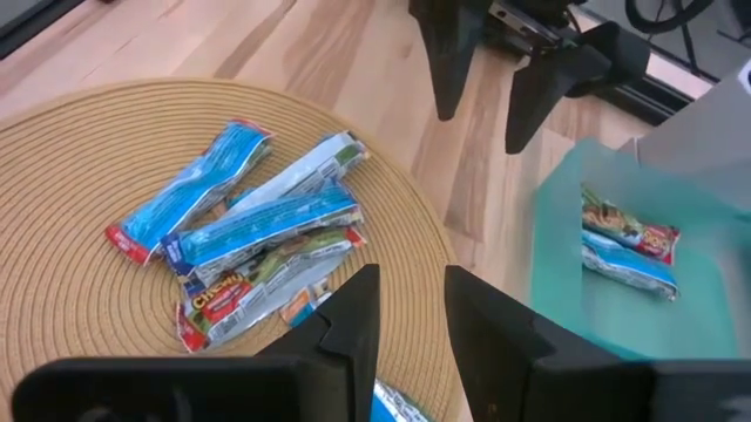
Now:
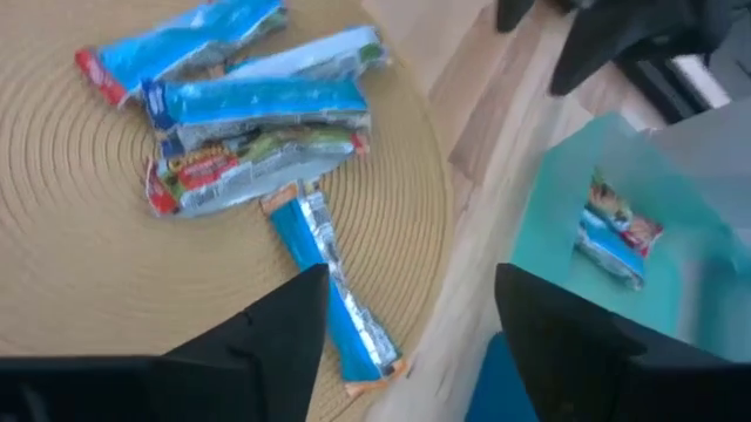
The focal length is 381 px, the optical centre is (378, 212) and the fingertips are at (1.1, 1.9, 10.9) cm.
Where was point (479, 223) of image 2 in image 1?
[490, 275]
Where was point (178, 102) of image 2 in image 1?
[192, 248]
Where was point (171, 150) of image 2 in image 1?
[194, 289]
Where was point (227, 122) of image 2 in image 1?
[235, 252]
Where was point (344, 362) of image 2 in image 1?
out of view
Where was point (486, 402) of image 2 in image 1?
out of view
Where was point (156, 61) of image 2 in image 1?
[169, 219]
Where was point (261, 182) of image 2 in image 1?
[275, 296]
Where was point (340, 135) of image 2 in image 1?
[337, 235]
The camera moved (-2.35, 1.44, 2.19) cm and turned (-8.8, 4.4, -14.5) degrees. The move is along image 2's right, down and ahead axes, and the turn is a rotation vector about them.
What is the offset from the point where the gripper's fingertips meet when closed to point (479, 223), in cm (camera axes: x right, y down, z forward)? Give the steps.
Same point in image 1: (490, 275)
Lens distortion: small
With the camera's turn undone = (490, 275) rotated by (8.8, -4.4, 14.5) degrees = (446, 237)
Shift in x = 446 - 479 = -33 px
Pixels from centre = 446 - 378 = 68 px
Depth = (focal length * move right - pixels from centre * move ahead) / shift = (381 * (-2.35) - 68 * 2.19) / (-33) = (-895.35 - 148.92) / (-33) = -1044.27 / (-33) = 31.6 cm
Right of the camera = (x - centre x) * depth / focal length = (479 - 378) * 31.6 / 381 = 8.4 cm
Down from the camera = (y - centre y) * depth / focal length = (223 - 212) * 31.6 / 381 = 0.9 cm
From the fingertips = (right, down, depth) - fingertips = (8.4, 0.9, 31.6) - (1.1, 1.9, 10.9) = (7.3, -1.0, 20.7) cm
Would closing now pinch that exact spot? no
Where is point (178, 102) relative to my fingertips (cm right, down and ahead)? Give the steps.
Same point in image 1: (192, 248)
Lens distortion: small
With the camera's turn undone = (192, 248) rotated by (8.8, -4.4, 14.5) degrees = (157, 136)
Shift in y = 136 - 102 = 34 px
Pixels from centre = 136 - 212 = -76 px
Depth = (focal length * move down - pixels from centre * move ahead) / shift = (381 * 1.44 - (-76) * 2.19) / 34 = (548.64 - (-166.44)) / 34 = 715.08 / 34 = 21.0 cm
Right of the camera = (x - centre x) * depth / focal length = (178 - 378) * 21.0 / 381 = -11.0 cm
Down from the camera = (y - centre y) * depth / focal length = (102 - 212) * 21.0 / 381 = -6.1 cm
From the fingertips = (right, down, depth) - fingertips = (-11.0, -6.1, 21.0) - (1.1, 1.9, 10.9) = (-12.1, -8.0, 10.1) cm
Would closing now pinch that exact spot? no
